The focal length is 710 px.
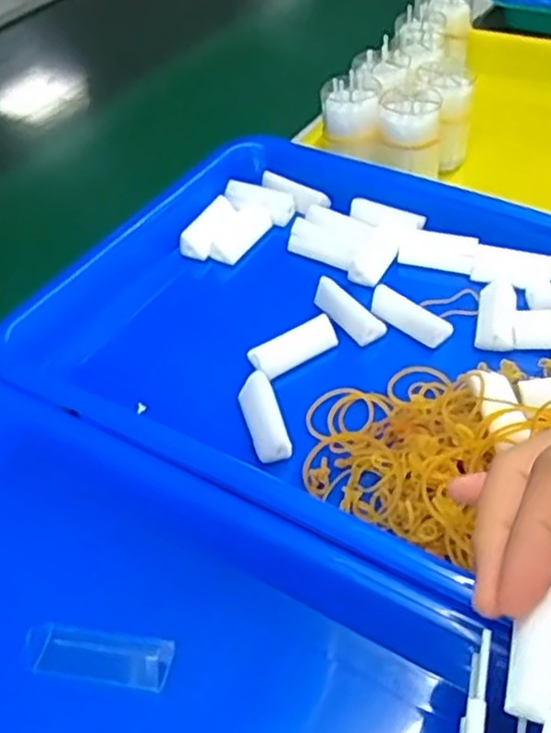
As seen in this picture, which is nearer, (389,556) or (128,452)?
(389,556)

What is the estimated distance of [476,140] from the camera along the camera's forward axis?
0.651m

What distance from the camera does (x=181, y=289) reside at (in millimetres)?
441

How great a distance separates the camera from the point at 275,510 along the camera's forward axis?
290 mm

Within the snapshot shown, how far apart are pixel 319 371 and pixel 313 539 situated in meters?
0.117

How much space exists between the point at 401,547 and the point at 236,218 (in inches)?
10.14

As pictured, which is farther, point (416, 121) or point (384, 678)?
point (416, 121)

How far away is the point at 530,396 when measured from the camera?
0.330 metres

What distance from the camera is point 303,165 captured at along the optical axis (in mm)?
473

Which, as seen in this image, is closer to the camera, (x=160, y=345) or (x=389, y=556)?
(x=389, y=556)

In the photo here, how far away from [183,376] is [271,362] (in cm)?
5.0

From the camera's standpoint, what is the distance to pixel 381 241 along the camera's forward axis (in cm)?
42.5

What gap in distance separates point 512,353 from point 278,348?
12.3 cm

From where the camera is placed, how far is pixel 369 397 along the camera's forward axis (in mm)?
353

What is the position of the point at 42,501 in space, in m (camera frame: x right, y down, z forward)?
(-0.106, 0.062, 0.328)

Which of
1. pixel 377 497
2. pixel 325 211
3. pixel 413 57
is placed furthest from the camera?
pixel 413 57

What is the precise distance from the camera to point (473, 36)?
1.940ft

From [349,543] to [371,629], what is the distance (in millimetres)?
35

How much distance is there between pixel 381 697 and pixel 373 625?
0.089 feet

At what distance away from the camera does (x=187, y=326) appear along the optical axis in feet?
1.371

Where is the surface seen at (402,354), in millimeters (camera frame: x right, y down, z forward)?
(68, -6, 378)

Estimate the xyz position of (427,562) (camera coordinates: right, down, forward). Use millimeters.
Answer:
(59, 76, 266)

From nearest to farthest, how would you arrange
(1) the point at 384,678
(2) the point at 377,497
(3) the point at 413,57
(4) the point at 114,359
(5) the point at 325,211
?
(1) the point at 384,678, (2) the point at 377,497, (4) the point at 114,359, (5) the point at 325,211, (3) the point at 413,57
